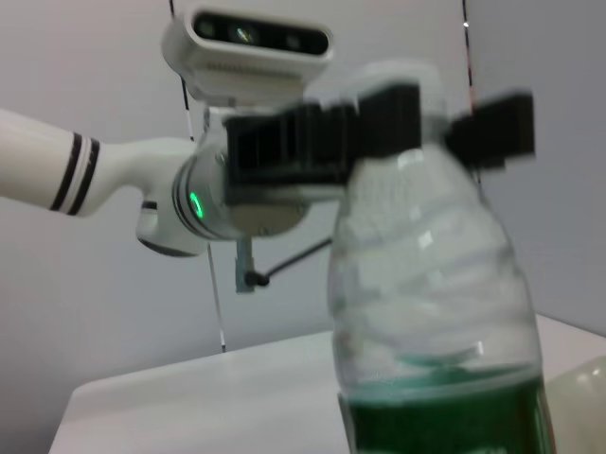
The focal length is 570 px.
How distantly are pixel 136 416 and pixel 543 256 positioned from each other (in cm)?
53.1

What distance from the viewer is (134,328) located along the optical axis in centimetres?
78.0

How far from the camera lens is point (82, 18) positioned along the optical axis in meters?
0.735

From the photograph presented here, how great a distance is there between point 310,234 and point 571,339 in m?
0.361

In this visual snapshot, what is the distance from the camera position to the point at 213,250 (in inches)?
31.55

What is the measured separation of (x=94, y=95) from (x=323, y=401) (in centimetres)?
48.2

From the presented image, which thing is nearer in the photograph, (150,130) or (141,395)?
(141,395)

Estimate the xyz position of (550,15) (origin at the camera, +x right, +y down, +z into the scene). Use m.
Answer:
(0.280, -0.247, 0.672)

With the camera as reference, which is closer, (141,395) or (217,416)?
(217,416)

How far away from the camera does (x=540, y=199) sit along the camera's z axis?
74.0cm

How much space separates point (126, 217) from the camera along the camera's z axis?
2.514 ft

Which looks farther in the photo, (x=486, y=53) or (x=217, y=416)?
(x=486, y=53)

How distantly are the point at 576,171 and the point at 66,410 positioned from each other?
644mm

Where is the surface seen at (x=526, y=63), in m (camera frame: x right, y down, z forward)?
(0.272, -0.206, 0.723)

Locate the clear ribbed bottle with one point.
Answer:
(436, 312)

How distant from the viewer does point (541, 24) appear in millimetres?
688

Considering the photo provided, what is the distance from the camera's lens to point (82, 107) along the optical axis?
743 mm

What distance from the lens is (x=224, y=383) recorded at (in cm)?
66.9
